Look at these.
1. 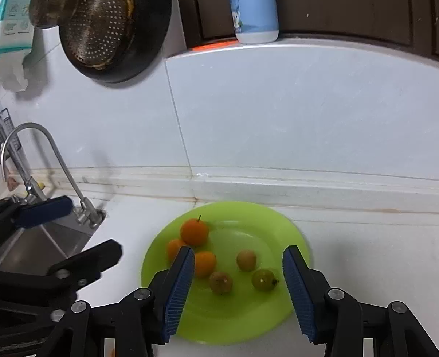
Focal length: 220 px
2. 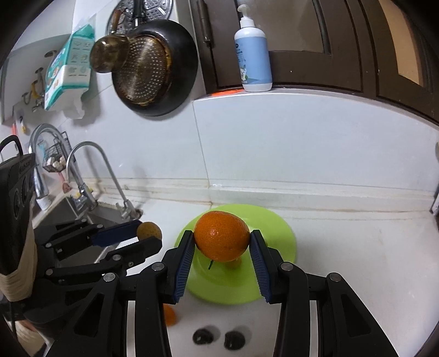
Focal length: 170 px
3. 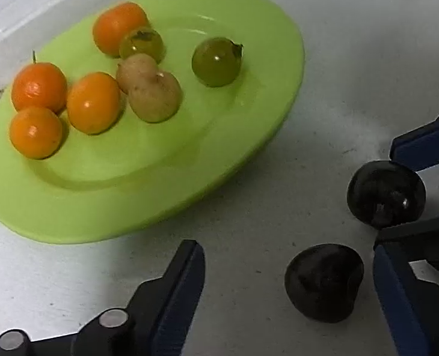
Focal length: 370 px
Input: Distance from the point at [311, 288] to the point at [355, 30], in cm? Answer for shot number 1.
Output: 33.9 centimeters
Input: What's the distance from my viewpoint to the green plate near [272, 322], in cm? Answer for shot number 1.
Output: 19.1 centimeters
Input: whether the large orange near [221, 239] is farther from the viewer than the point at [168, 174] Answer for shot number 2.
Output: no
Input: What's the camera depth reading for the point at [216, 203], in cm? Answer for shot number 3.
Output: 16.6 centimeters
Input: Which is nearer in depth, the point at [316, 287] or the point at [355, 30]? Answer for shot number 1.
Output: the point at [316, 287]
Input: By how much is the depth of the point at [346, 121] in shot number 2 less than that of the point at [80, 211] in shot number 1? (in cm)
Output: 16.9 centimeters
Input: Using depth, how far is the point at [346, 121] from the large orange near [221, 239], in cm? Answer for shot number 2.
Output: 30.3 centimeters
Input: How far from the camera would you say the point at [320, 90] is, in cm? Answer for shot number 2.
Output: 25.4 centimeters
